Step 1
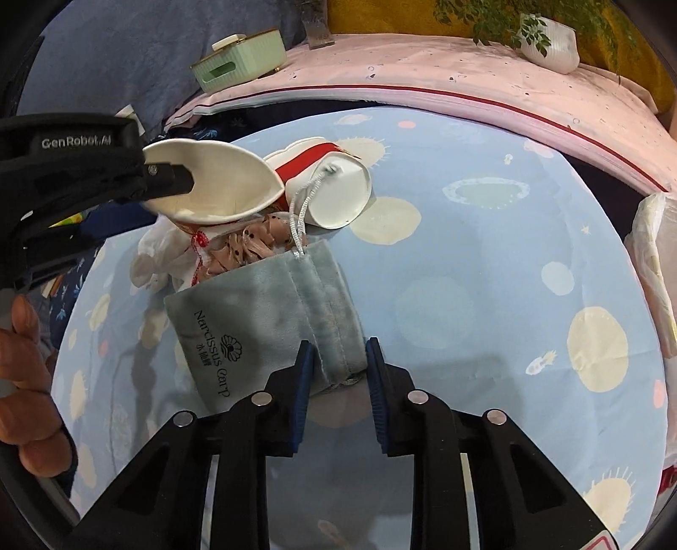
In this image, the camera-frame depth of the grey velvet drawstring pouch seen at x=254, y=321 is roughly 120 mm.
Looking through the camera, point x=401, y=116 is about 244 mm away.
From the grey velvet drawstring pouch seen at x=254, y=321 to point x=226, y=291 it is 22 mm.
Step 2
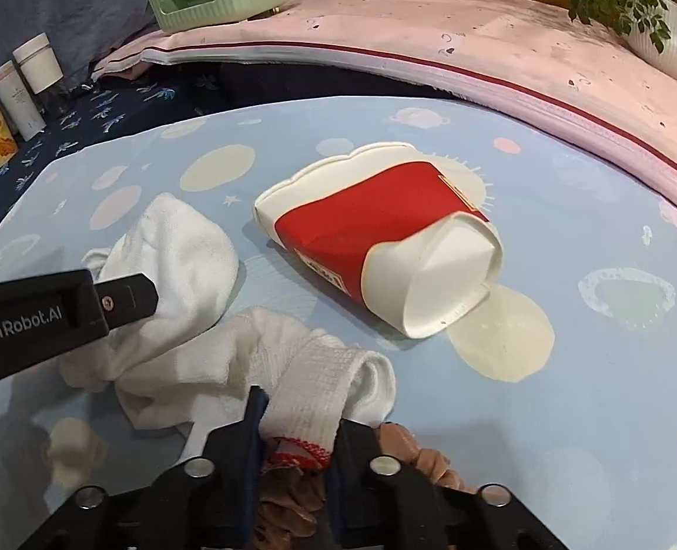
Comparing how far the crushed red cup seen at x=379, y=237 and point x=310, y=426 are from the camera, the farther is the crushed red cup seen at x=379, y=237.
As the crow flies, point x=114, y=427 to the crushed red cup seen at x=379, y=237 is 131 mm.
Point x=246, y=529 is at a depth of 59 mm.
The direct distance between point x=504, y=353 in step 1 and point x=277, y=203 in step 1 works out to 140 mm.
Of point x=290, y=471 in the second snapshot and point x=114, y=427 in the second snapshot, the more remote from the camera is point x=114, y=427 in the second snapshot.
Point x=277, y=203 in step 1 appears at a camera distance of 135 mm.
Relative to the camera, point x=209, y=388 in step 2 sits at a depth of 121 mm.
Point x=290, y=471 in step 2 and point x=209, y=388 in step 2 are 49 mm apart.
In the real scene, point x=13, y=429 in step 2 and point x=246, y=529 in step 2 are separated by 165 mm, point to point.
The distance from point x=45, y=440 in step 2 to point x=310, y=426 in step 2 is 138 mm.
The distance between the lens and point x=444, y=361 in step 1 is 113 mm.
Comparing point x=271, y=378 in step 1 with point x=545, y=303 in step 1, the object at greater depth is point x=545, y=303 in step 1.
